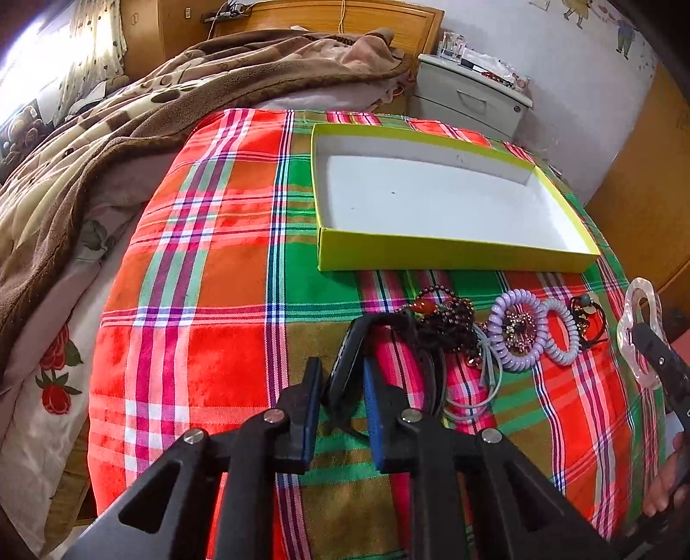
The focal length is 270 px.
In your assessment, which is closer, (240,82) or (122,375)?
(122,375)

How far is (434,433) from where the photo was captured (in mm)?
68

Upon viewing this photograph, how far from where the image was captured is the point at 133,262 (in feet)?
0.467

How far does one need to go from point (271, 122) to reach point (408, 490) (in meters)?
0.349

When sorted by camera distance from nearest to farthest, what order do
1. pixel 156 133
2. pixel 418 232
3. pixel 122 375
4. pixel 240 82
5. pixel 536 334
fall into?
pixel 122 375
pixel 536 334
pixel 418 232
pixel 156 133
pixel 240 82

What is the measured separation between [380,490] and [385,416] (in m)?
0.055

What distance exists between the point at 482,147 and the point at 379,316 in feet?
0.825

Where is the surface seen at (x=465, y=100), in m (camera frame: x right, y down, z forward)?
(0.402, -0.638, 0.616)

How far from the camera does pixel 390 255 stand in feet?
0.485

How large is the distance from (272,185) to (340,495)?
0.691ft

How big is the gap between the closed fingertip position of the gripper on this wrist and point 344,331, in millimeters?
18

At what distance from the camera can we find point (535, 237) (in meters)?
0.205

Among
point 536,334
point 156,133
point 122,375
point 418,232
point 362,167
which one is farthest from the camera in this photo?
point 156,133

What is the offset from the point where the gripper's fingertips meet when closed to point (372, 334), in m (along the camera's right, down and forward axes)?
(0.016, -0.015, 0.006)

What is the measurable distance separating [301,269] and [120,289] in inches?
4.94

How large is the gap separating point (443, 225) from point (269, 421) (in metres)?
0.180

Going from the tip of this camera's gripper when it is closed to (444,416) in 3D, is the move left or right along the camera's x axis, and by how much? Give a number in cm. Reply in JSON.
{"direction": "right", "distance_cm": 5.3}

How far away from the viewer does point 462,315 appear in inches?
4.90

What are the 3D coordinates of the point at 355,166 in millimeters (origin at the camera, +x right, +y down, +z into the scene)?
(13, -117, 219)

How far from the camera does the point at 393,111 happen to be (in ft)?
2.334

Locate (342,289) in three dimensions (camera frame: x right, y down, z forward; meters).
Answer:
(0.001, -0.004, 0.151)

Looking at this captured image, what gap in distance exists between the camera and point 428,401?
0.361 feet

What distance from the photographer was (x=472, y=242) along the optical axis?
0.469 ft

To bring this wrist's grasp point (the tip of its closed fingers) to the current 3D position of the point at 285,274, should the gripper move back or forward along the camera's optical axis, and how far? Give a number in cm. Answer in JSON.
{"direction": "forward", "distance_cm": 2.1}

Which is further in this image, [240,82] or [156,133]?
[240,82]

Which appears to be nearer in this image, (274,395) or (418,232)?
(274,395)

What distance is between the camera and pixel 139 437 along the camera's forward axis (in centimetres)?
9.1
